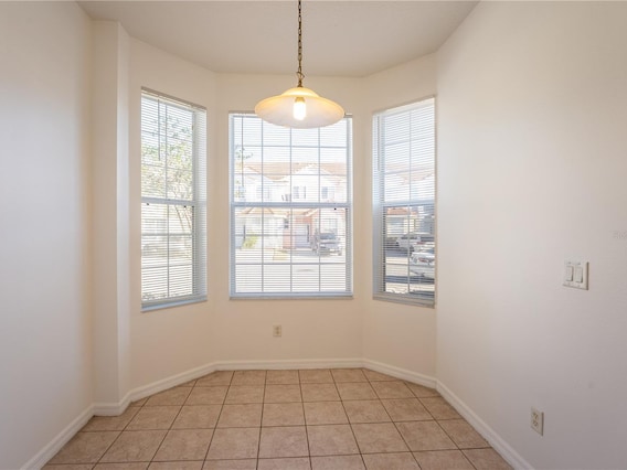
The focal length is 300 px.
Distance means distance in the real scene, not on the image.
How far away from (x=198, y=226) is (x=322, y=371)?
175 centimetres

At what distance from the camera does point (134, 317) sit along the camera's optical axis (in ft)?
7.34

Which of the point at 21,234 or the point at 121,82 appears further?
the point at 121,82

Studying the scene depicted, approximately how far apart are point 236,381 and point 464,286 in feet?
6.52

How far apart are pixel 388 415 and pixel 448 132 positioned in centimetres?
210

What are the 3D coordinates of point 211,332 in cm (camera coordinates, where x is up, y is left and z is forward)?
(-90, 94, 274)

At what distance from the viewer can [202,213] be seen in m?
2.67

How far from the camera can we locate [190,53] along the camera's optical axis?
2.44 metres

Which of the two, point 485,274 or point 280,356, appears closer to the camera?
point 485,274

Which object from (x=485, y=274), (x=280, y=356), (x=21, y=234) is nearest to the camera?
(x=21, y=234)

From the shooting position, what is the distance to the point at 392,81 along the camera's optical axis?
8.90 feet

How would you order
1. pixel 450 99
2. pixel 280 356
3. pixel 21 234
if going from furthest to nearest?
pixel 280 356
pixel 450 99
pixel 21 234

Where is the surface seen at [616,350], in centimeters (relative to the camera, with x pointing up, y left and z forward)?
(-44, -114, 120)

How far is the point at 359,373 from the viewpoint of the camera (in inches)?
109

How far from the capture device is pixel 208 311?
270 cm

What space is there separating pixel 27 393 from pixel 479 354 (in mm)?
2609

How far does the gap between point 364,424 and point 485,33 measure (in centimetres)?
263

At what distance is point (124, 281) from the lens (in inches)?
83.8

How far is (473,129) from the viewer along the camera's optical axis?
6.78 feet

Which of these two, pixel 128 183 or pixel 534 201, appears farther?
pixel 128 183

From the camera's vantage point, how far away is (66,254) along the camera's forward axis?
1.80m

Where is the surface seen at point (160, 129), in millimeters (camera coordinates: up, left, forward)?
(860, 1253, 2414)

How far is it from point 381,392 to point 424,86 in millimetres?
2524
